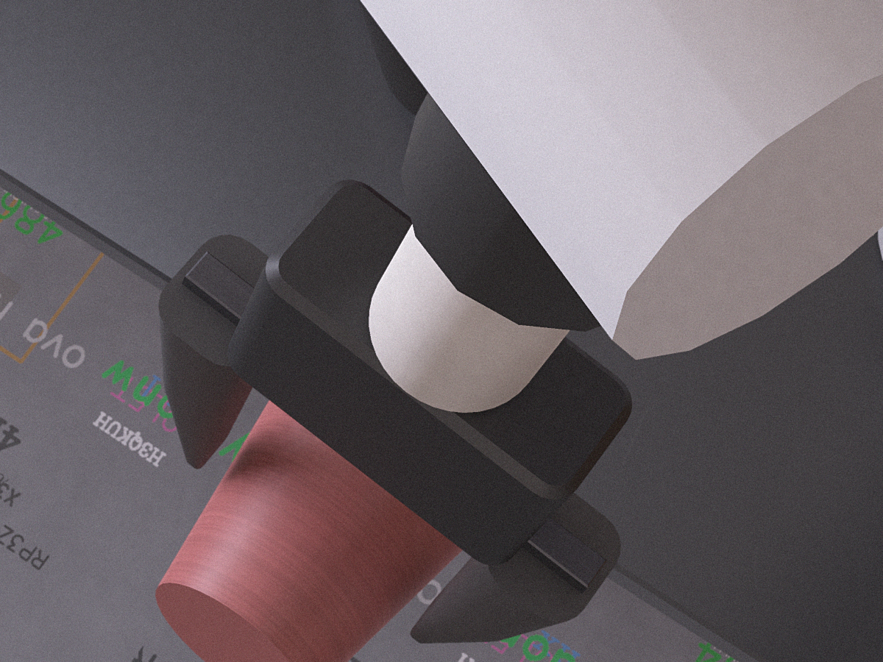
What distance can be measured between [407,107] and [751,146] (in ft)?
1.871

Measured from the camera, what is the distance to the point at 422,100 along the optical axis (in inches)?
36.43

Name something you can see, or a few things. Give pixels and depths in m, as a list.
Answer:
- cup (296, 555): 0.682 m

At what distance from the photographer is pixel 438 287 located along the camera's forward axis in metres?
0.512

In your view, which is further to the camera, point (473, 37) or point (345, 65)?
point (345, 65)

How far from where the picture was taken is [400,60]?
2.942 ft

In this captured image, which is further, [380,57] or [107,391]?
[107,391]

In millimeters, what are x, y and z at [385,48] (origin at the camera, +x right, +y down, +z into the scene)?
(-21, -107, 898)

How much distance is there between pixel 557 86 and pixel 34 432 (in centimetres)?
121.5

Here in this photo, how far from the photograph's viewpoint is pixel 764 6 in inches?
15.31

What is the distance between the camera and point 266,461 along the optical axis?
699 mm

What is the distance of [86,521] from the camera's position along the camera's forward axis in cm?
155.0

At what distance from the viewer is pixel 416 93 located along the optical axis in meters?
0.921

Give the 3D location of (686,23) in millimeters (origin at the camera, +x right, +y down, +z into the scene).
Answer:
(40, -51, 390)

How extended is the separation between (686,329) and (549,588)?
0.195m

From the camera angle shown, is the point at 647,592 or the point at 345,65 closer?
the point at 647,592

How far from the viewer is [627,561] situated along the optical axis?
2.879 feet

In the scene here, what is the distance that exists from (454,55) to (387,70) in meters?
0.512
